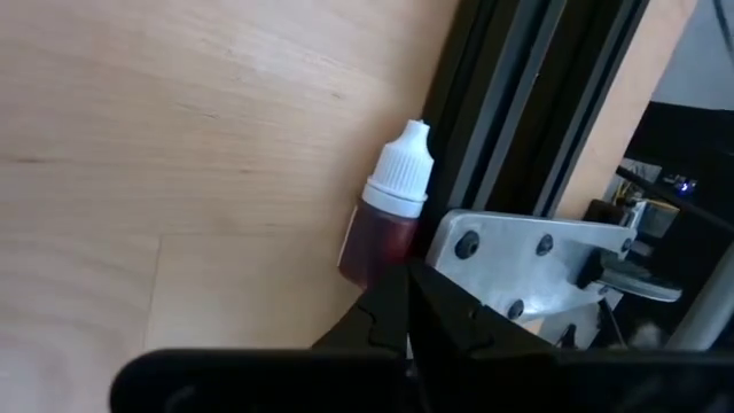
the depth at the spot at pixel (254, 80)?
0.086 m.
How much distance separates the camera from the spot at pixel (337, 56)?
0.095 m.
Please tell me the depth of the spot at pixel (70, 124) as seen from the camera.
0.070 m.
Compute the depth of the spot at pixel (307, 30) in camera coordinates.
0.088 m.
